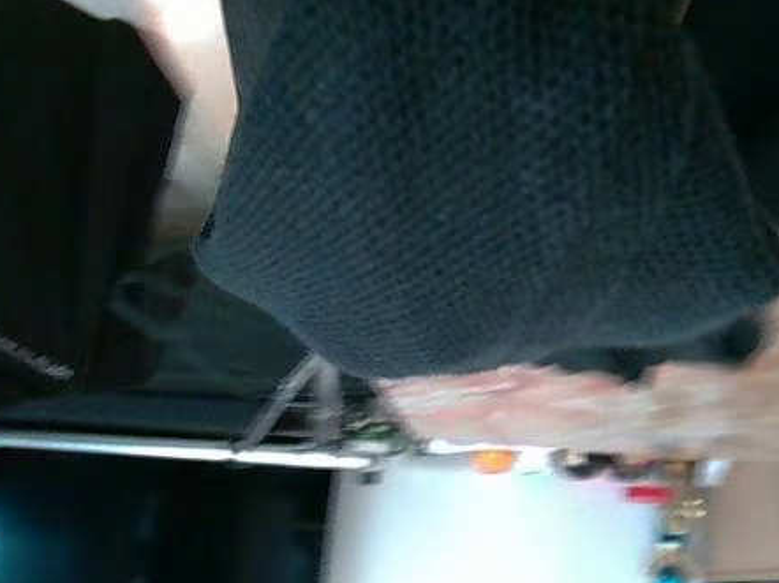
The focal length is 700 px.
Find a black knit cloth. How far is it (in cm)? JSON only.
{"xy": [487, 175], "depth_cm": 8.0}
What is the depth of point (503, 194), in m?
0.081
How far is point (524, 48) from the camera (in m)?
0.072
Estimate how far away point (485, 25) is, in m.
0.072
